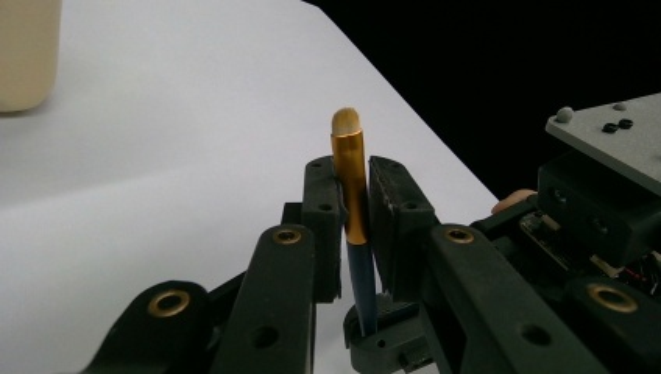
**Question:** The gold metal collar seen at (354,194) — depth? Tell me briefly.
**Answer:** The depth is 9.9 cm.

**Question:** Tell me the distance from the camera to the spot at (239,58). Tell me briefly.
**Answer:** The spot at (239,58) sits about 31.8 cm away.

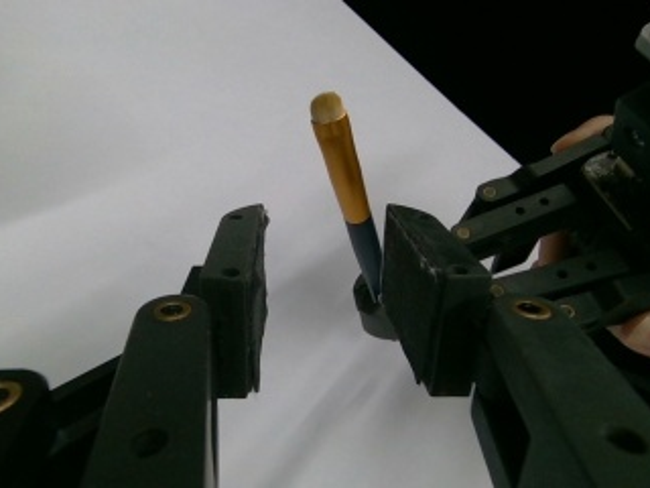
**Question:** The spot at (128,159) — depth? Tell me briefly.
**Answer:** The depth is 22.3 cm.

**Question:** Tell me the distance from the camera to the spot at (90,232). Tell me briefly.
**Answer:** The spot at (90,232) sits about 19.0 cm away.

